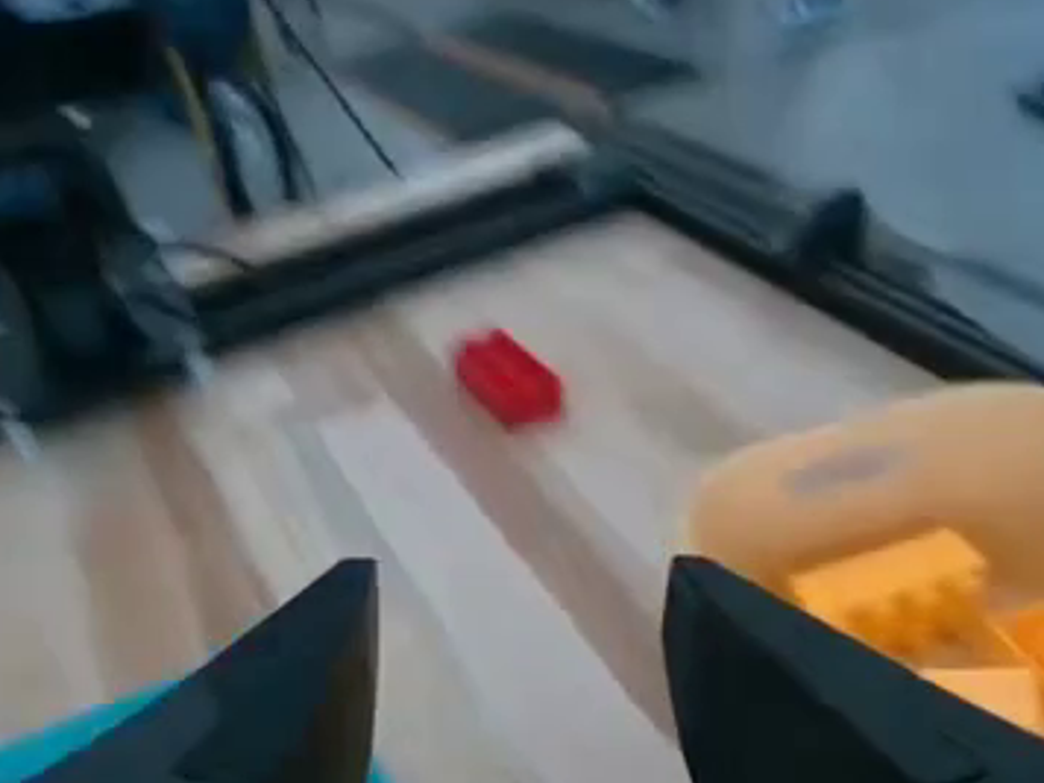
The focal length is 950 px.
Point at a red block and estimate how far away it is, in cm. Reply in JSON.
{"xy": [514, 385], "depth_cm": 46.7}
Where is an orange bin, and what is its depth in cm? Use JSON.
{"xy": [1001, 464], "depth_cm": 32.1}
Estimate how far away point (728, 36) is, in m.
3.52
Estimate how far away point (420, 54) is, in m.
3.87
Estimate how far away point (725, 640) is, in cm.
8.7
